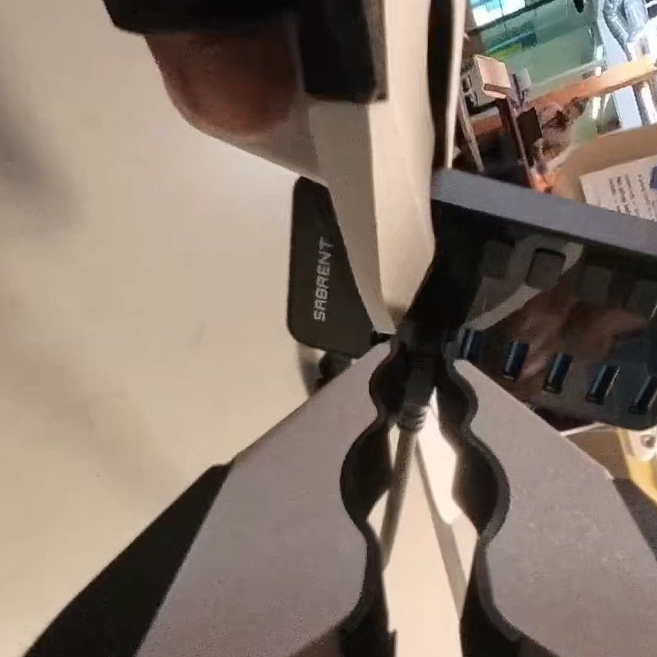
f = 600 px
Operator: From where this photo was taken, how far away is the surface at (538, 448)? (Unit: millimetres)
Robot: ~96 mm.
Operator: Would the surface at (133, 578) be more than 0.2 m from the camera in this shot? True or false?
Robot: False.
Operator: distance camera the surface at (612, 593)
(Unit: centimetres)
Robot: ~6.7 cm.
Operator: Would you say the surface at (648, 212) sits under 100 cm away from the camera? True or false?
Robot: True.
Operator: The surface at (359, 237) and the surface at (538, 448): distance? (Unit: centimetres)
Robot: ~6.1 cm.
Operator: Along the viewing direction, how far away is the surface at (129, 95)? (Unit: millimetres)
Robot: ~235 mm.
